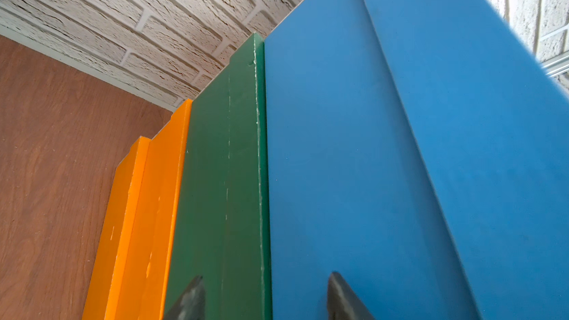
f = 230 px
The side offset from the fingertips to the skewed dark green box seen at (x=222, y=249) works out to 3.1 centimeters to the left.
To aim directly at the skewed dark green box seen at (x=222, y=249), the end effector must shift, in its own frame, down.
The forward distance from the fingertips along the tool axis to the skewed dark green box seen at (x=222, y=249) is 4.8 centimeters.
